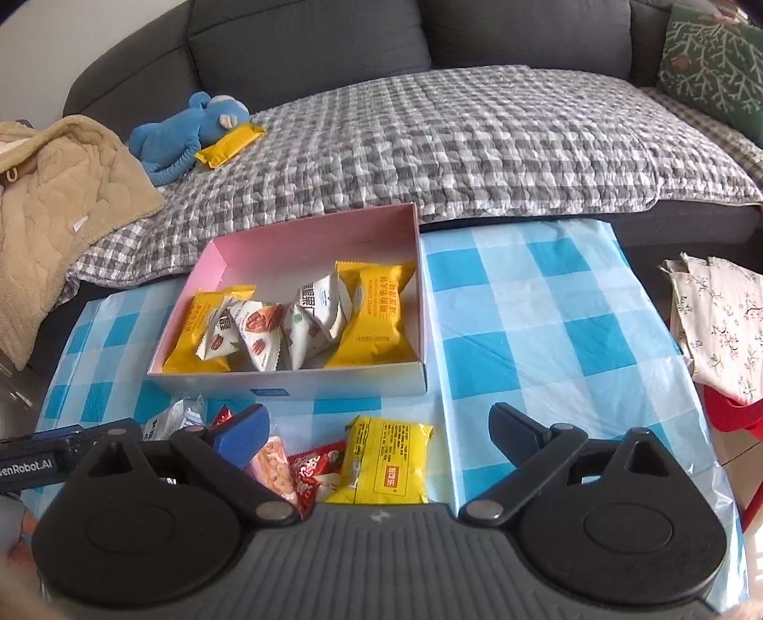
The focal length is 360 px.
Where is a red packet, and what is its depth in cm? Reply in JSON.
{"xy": [317, 470], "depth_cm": 21.9}
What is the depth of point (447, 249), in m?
0.37
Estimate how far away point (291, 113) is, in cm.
63.4
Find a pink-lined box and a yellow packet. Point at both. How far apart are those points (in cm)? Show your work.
Pink-lined box: at (305, 239), depth ≈ 39.7 cm
Yellow packet: at (386, 463), depth ≈ 20.5 cm
Difference in the image plane ≈ 20.4 cm
Depth difference = 39.7 − 20.5 = 19.2 cm
Total distance = √(difference in the image plane² + depth difference²) = √(20.4² + 19.2²) = 28.0 cm
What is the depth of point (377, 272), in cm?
29.5
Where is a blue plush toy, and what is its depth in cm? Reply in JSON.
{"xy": [186, 129], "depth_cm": 57.2}
